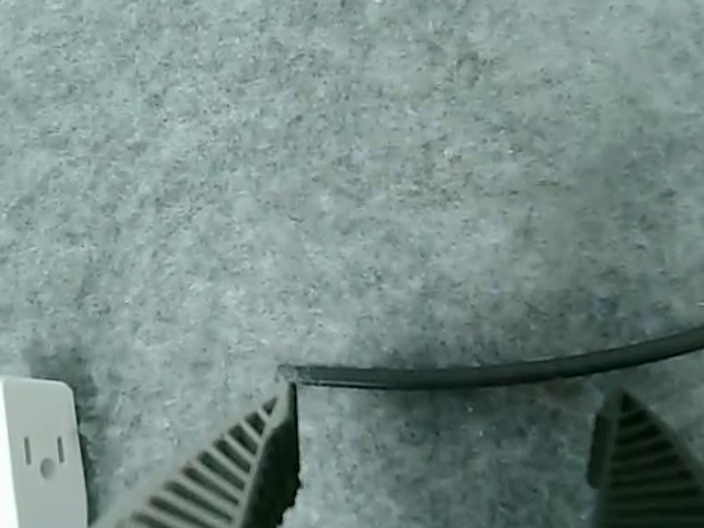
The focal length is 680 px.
Prompt: how far away is the spot at [628, 267] from the camera in this shot
[cm] Number only.
Response: 15.7

Prompt: The spot at [692, 9] is how far from the camera? [cm] Number only.
Response: 17.1

Prompt: Need the closer of the spot at [69, 69] and the spot at [453, 233] to the camera.
Response: spot at [453, 233]

Prompt: Between the spot at [166, 175] and the spot at [692, 9], what's the distance? [cm] Number only.
Response: 14.3

Prompt: Looking at this photo, what's the depth of the spot at [427, 205]? [cm] Number only.
Response: 17.2

Prompt: Is the spot at [166, 175] less than 40 centimetres away from where the picture was taken?
Response: Yes.

